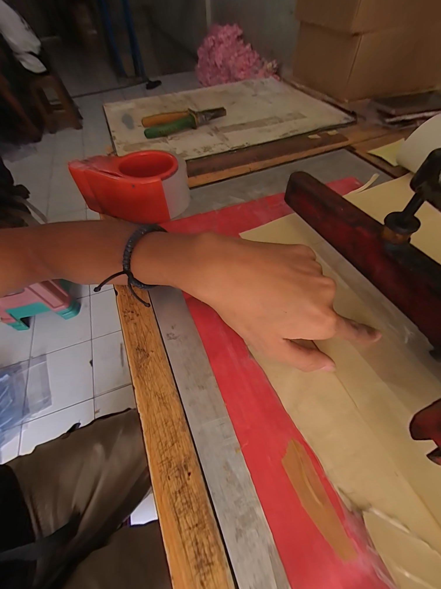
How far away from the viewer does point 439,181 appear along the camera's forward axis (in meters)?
0.134

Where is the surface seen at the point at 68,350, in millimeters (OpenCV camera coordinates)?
(-776, 287, 1147)

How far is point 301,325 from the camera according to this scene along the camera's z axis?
0.504ft

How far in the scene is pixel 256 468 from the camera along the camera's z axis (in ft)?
0.505

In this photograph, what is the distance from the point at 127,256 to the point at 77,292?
1.312 m

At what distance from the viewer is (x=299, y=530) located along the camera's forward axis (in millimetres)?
136

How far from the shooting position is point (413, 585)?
0.120 m

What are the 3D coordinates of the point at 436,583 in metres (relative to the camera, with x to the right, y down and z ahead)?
(0.116, 0.155, 0.121)

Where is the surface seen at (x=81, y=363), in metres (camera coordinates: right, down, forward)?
(-0.685, 0.340, 1.110)

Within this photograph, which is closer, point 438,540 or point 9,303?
point 438,540

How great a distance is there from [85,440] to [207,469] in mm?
387

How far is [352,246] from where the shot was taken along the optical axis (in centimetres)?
20.3

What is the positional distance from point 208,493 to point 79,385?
3.777ft

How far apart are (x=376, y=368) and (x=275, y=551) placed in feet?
0.476

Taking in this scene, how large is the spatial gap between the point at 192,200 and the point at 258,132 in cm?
24.1

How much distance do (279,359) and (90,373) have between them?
1176mm

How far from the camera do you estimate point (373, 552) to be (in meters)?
0.125

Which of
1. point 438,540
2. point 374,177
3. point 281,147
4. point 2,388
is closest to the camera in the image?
point 438,540

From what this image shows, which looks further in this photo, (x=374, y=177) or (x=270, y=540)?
(x=374, y=177)

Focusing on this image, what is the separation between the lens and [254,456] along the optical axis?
0.517ft

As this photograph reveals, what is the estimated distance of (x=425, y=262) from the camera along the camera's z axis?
0.553ft

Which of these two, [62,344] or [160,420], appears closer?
[160,420]

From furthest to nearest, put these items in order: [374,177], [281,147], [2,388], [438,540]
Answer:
[2,388], [281,147], [374,177], [438,540]
